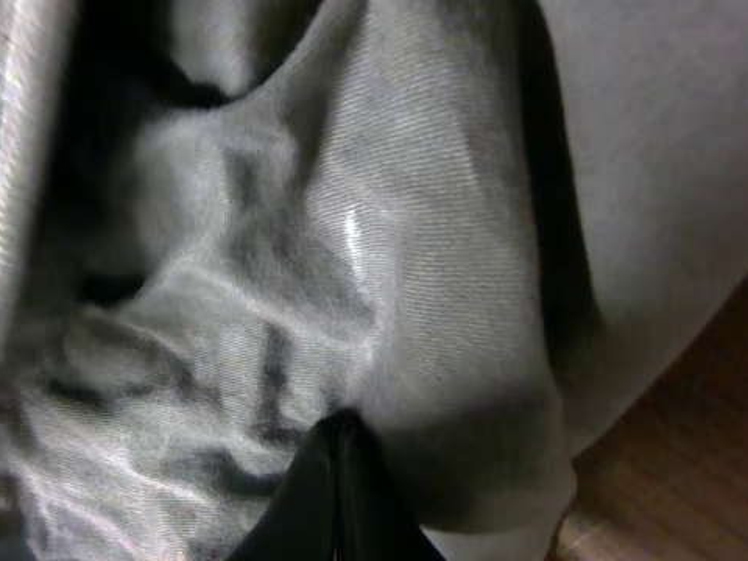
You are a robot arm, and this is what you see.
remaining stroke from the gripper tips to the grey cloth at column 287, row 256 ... 0.01 meters.
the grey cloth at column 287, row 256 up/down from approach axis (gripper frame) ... Up: 0.04 meters.
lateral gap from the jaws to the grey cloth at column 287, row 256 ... Left: 0.01 meters.
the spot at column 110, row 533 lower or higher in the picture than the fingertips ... Lower.
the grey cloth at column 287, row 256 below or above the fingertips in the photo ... Above.
